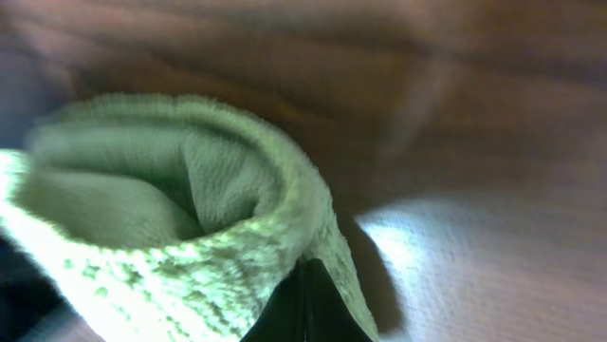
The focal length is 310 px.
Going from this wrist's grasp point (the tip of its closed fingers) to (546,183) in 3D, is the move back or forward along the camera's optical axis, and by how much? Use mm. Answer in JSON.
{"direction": "back", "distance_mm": 22}

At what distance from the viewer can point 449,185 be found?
83 millimetres

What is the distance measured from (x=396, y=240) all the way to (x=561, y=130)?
0.170 ft

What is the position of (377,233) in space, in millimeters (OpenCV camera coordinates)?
(25, 21, 100)

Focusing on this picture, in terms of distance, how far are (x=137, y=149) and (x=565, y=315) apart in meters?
0.146

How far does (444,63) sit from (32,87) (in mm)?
174

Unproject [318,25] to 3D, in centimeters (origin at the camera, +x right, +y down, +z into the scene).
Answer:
(0.4, -3.7, 7.8)

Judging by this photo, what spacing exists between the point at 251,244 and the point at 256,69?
50 mm

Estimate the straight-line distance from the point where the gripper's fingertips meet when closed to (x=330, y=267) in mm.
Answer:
11

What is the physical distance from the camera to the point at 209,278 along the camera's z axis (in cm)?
8.5

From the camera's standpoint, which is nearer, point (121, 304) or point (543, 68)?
point (543, 68)

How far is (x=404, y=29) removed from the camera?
7.1 cm

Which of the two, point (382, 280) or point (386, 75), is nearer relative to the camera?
point (386, 75)

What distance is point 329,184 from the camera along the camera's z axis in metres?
0.099

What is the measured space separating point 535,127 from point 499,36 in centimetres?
2.2

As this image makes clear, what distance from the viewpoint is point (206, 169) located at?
0.103 metres

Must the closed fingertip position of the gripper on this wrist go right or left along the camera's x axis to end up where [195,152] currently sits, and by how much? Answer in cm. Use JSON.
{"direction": "left", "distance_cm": 3.5}

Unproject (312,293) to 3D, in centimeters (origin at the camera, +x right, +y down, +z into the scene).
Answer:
(0.3, 2.9, 7.1)

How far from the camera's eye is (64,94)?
0.135 meters

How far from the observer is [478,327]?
10.1cm

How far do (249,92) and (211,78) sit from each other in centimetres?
1.5

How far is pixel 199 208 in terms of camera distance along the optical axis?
10.5cm

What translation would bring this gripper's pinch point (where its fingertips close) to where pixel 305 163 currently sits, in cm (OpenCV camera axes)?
(0.2, -3.7, 0.1)

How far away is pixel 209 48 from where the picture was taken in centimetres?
9.4
